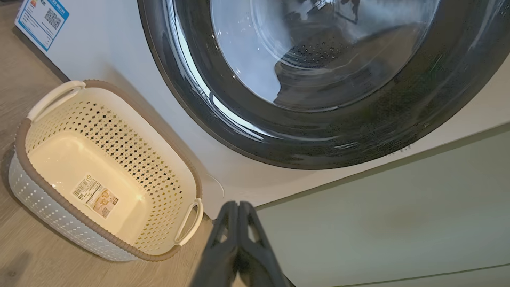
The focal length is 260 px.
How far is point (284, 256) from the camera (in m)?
0.772
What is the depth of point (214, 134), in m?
0.480
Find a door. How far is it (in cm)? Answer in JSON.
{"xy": [197, 104], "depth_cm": 45.2}
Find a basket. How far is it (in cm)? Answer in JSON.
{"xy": [20, 140], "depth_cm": 31.9}
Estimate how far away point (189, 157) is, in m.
0.590
